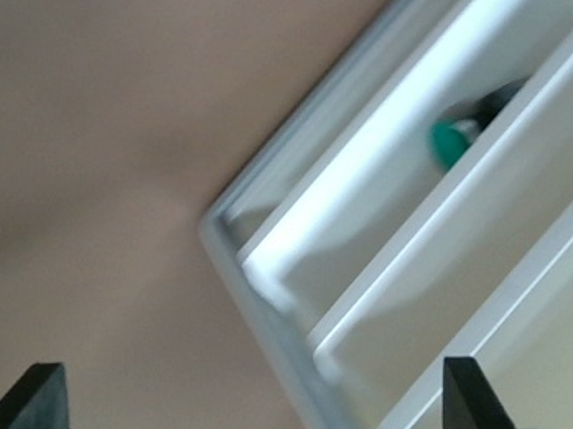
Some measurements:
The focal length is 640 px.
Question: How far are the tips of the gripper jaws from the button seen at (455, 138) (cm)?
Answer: approximately 24.6 cm

